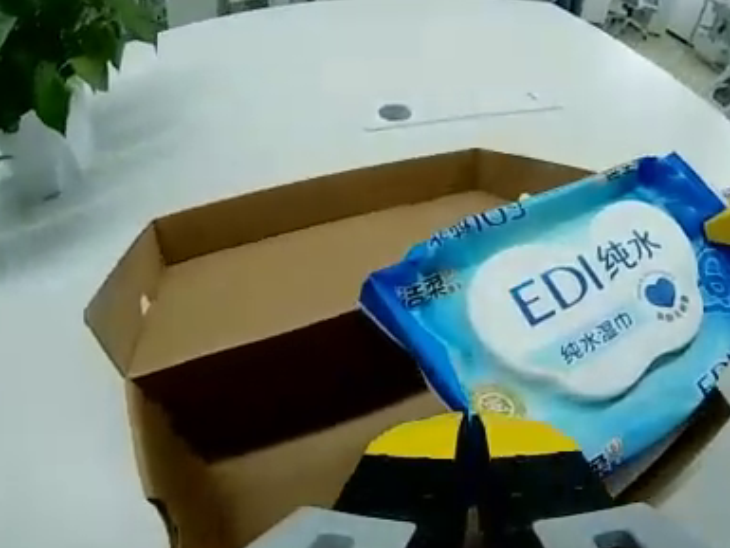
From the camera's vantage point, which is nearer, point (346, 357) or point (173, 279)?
point (346, 357)

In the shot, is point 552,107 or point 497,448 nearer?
point 497,448

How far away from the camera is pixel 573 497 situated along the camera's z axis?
0.205 feet

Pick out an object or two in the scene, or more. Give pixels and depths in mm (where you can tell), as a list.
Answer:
- open cardboard shoe box (234, 277): 270 mm
- potted plant (16, 31)

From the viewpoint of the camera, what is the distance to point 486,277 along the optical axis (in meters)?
0.14

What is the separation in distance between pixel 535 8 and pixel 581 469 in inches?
45.19

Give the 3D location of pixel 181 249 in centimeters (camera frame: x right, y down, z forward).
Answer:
(-15.5, -1.6, 30.8)

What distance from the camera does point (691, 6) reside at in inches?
105.76

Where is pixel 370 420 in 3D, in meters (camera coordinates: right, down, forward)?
(0.000, 0.095, 0.252)

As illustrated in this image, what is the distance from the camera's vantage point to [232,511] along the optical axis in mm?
215

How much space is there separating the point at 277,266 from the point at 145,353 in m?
0.11

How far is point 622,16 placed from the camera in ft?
9.86

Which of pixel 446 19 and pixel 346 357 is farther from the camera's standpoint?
pixel 446 19

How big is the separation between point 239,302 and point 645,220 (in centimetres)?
22.3

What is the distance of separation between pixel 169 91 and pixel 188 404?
0.53m

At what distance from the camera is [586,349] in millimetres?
126

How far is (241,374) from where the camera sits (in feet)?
0.67

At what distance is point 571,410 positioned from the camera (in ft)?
0.37
